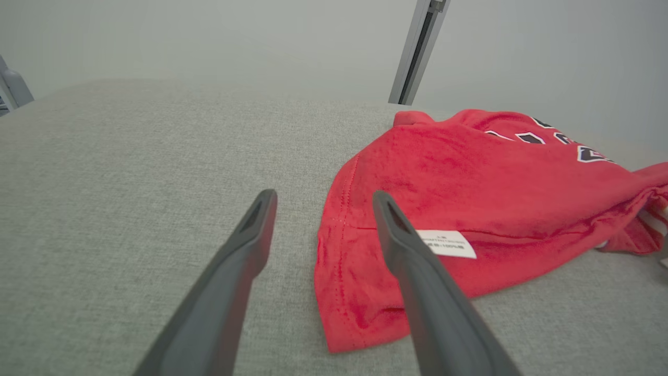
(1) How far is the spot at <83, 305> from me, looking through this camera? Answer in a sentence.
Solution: In camera coordinates, the spot at <83, 305> has a depth of 0.125 meters.
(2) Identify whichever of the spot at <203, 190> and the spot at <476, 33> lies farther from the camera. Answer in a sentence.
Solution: Depth comparison of the spot at <203, 190> and the spot at <476, 33>: the farther is the spot at <476, 33>.
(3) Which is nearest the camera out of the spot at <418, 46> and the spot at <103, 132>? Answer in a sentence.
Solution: The spot at <418, 46> and the spot at <103, 132> differ in depth, and the closer of them is the spot at <103, 132>.
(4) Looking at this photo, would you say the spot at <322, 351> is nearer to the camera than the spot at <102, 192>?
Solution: yes
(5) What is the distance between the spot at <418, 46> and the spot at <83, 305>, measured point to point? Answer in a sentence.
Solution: From the spot at <418, 46> to the spot at <83, 305> it is 0.730 meters.
